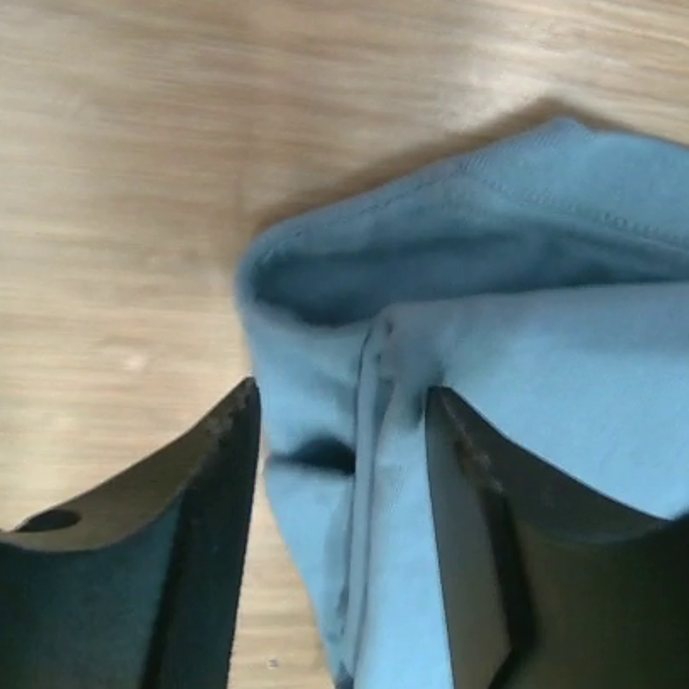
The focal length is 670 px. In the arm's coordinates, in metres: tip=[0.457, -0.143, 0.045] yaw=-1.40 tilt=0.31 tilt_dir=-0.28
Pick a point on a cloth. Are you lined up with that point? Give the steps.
Cloth: at (667, 317)
Spot straight below the gripper: (339, 359)
Error right in the picture ≈ 0.074 m
Error up in the picture ≈ 0.014 m
Picture right, in the arm's axes = (cos(yaw), sin(yaw)) = (cos(-1.40), sin(-1.40)) = (0.170, -0.985)
Picture up, in the arm's axes = (-sin(yaw), cos(yaw)) = (0.985, 0.170)
Move = error right · picture right + error up · picture up = 0.074 · (0.170, -0.985) + 0.014 · (0.985, 0.170) = (0.026, -0.071) m
Goal = tip + move = (0.457, -0.143) + (0.026, -0.071) = (0.483, -0.214) m
Distance to move = √(0.026² + (-0.071)²) = 0.076 m
Lined up (within 0.02 m)? 0.076 ≥ 0.02, so no
